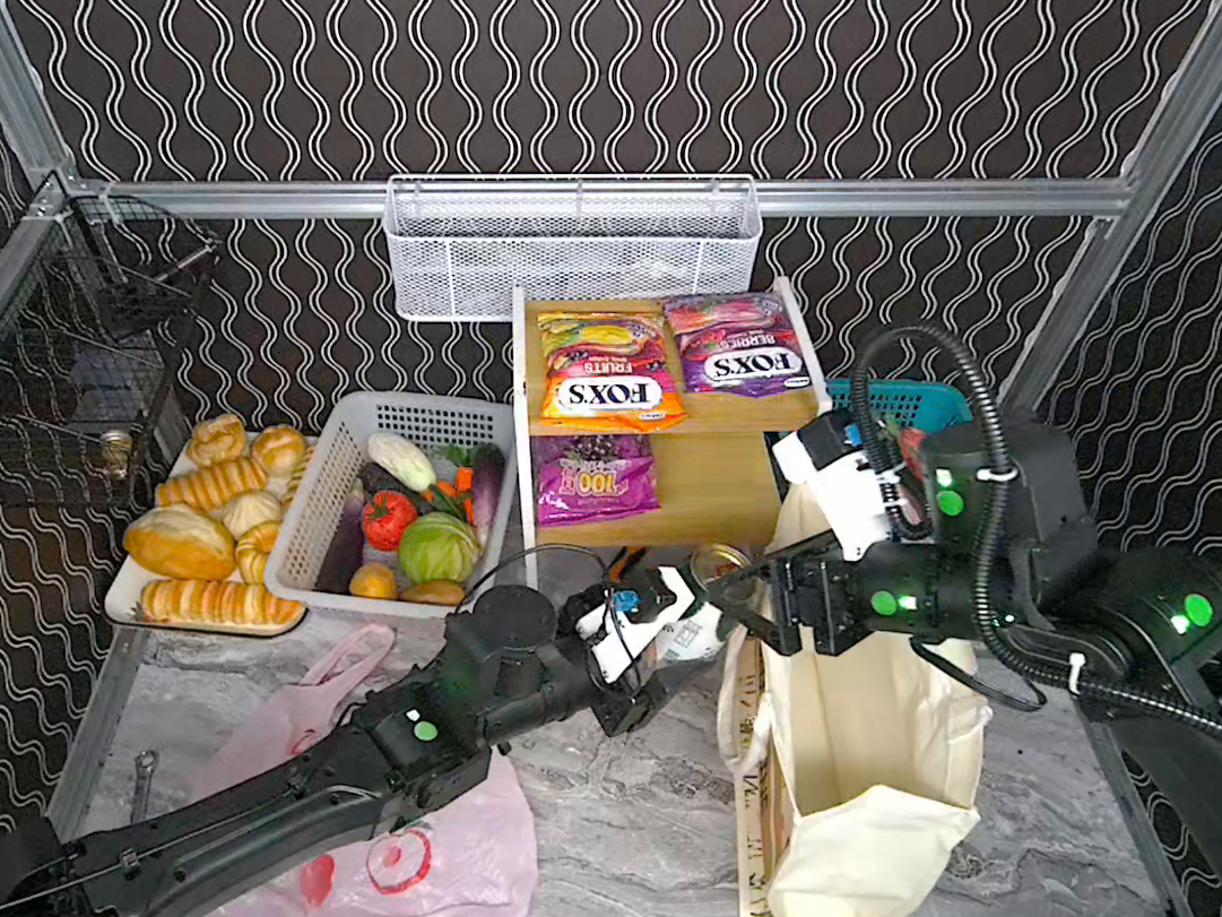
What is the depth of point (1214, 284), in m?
0.84
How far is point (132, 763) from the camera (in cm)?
93.0
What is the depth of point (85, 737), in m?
1.00
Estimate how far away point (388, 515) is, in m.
1.07
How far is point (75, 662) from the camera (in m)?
0.99
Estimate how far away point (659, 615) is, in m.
0.59
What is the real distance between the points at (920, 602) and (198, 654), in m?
0.83
